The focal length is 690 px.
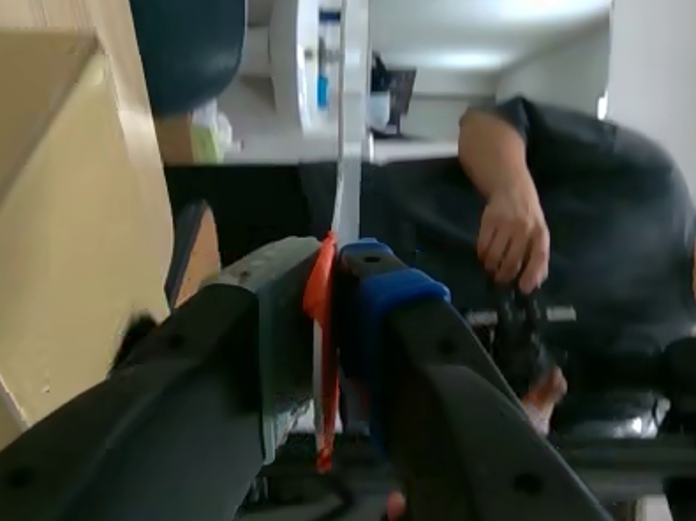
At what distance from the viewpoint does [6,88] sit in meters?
0.18

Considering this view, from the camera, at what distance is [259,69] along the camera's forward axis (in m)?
2.53

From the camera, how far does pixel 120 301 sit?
22.5cm

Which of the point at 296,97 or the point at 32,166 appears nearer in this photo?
the point at 32,166

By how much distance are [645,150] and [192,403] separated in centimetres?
111.0

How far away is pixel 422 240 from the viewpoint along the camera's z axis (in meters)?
1.00

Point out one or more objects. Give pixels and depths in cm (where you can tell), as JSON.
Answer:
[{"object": "person", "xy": [599, 254], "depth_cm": 105.8}, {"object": "paddle", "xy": [346, 113]}]

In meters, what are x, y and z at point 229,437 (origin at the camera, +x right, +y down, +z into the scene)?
(-0.016, 0.024, 0.095)

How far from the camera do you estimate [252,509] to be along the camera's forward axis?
941 millimetres

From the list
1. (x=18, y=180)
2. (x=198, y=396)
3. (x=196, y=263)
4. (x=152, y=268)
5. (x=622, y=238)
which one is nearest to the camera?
(x=198, y=396)

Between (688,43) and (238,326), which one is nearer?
(238,326)

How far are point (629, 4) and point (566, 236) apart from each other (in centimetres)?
188.7

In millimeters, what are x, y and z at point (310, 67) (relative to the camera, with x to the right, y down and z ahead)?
(-128, -683, 2443)

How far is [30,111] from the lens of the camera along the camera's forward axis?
0.563 feet

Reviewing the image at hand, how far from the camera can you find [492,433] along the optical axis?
0.07m

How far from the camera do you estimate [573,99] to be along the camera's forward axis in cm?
283.0

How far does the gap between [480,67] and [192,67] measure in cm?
290.6

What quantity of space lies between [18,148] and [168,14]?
429 mm
